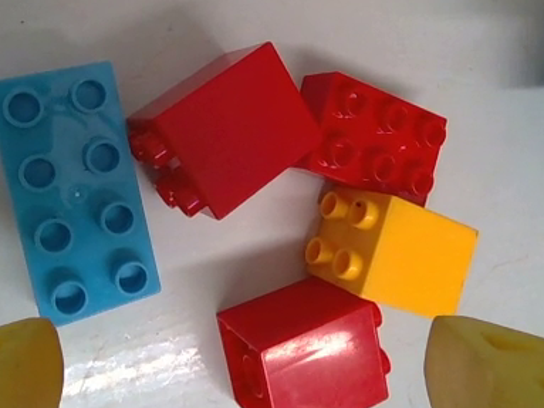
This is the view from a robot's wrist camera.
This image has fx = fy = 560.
Up or down in the image: which way must the long blue brick near (70, 189) move to reach the yellow brick near (392, 253)?
down
quick one: does the long blue brick near (70, 189) move right or left to get to the yellow brick near (392, 253)?
right
Picture the gripper moving 1.3 inches forward the way it points: would its fingertips end up past the long blue brick near (70, 189)? Write 1 for yes and 0 for no.
0
Looking at this image, if the gripper moves 1.3 inches forward, will the fingertips stop short of the yellow brick near (392, 253)? Write 1 for yes and 0 for no.
1
